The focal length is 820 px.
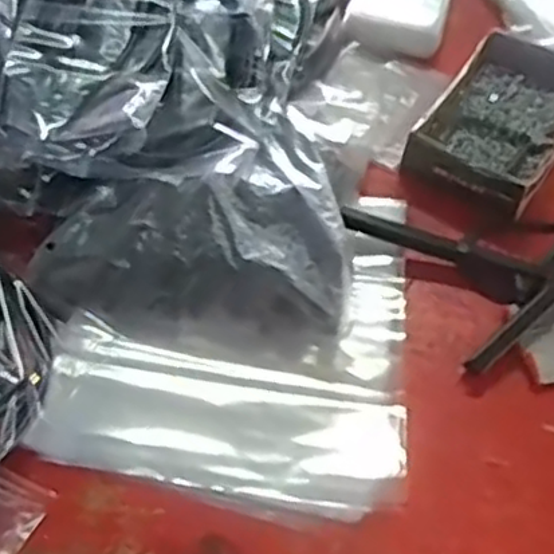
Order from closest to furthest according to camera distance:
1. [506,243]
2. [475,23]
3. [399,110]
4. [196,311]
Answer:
[196,311] < [506,243] < [399,110] < [475,23]

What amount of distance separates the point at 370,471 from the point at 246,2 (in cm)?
47.8

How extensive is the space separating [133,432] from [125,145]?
0.801 feet

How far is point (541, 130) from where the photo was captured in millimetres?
842

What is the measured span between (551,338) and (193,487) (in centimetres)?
31.3

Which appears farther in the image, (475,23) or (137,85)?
(475,23)

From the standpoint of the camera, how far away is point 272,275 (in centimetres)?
66.9

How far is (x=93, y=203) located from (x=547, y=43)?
508mm

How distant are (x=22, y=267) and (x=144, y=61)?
0.227 m

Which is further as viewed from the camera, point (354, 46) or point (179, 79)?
point (354, 46)

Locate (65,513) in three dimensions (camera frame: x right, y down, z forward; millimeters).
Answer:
(-154, 171, 598)

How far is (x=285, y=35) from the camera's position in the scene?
89.2 centimetres

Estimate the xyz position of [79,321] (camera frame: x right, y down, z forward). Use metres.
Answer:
(-0.165, 0.037, 0.681)

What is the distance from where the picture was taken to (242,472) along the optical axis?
0.619m

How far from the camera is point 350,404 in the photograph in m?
0.646

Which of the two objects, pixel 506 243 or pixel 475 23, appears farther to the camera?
pixel 475 23

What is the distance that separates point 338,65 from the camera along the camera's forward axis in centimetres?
89.1

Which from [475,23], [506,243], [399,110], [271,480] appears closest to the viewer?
[271,480]

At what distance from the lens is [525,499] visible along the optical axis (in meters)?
0.621

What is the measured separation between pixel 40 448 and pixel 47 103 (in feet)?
0.977

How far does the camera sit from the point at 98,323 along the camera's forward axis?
0.680m

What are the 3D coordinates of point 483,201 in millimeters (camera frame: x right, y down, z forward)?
(191, -70, 781)

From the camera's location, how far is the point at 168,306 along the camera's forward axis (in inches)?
26.56
